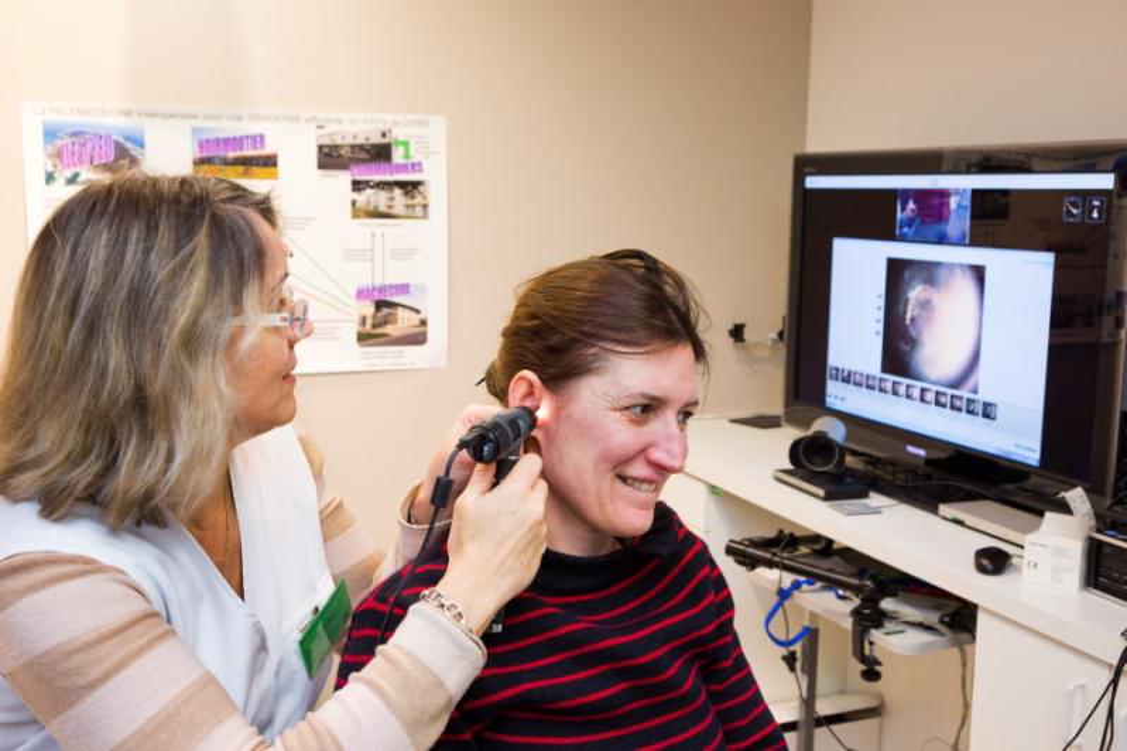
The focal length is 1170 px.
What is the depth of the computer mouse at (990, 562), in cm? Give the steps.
Opposite edges: (973, 560), (1012, 560)
Actual span: about 6.6 cm
Apparent span = 1012 - 973 = 39 px
Distance = focal length * actual span / apparent span = 1170 * 6.6 / 39 = 198.0 cm
